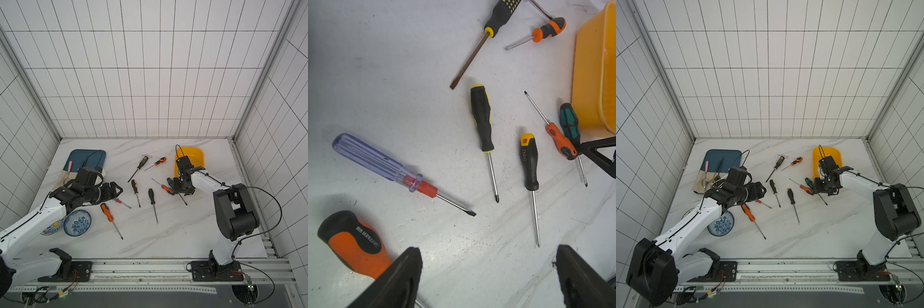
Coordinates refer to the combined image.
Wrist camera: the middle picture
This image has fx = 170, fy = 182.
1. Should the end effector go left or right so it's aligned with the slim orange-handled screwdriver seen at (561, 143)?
Right
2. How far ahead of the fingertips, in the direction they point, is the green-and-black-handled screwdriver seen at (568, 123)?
25.2 centimeters
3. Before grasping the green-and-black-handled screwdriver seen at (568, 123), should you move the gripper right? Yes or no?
Yes
